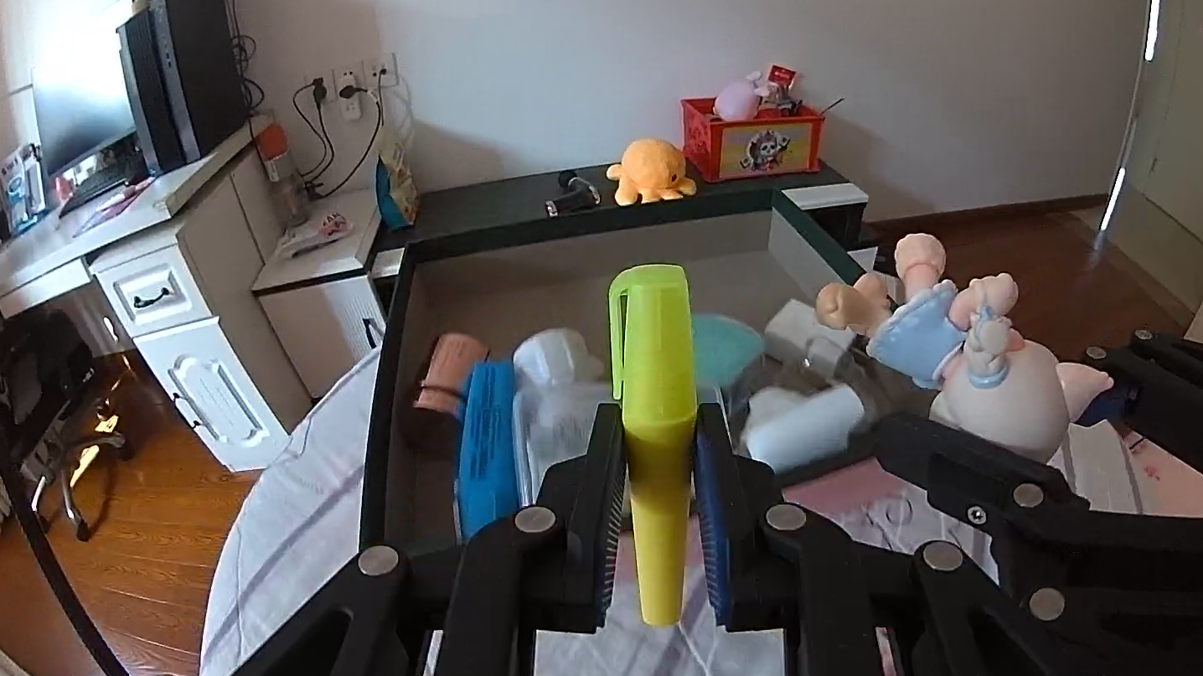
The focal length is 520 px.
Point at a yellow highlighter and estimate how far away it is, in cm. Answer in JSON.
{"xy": [667, 330], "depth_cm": 11.0}
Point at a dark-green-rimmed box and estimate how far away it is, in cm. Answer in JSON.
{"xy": [499, 274], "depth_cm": 35.9}
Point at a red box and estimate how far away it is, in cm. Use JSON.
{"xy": [765, 145], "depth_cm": 124.5}
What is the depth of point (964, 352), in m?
0.111
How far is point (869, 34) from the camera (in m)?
1.365
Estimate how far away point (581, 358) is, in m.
0.251
